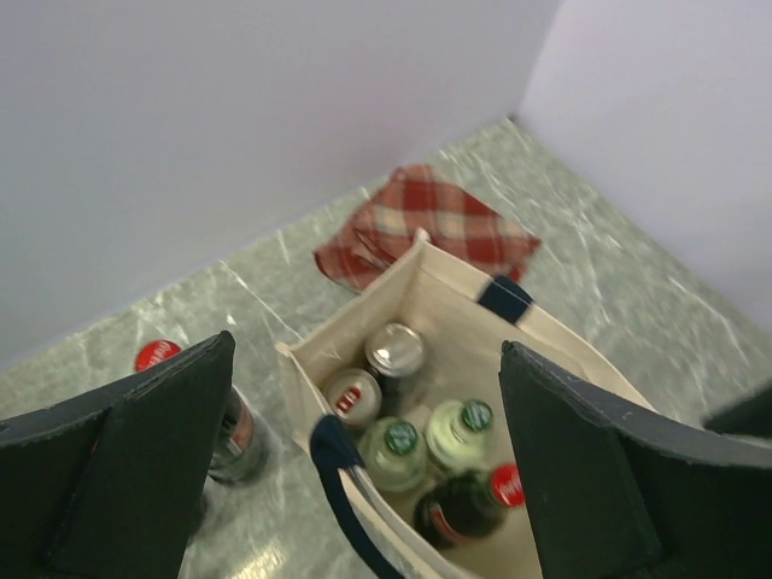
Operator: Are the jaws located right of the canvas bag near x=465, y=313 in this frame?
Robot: Nope.
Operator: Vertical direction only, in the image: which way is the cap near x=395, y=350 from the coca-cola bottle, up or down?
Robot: up
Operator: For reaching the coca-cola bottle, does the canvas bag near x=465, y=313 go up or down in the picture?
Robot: down
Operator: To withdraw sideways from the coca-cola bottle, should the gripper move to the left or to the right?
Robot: left
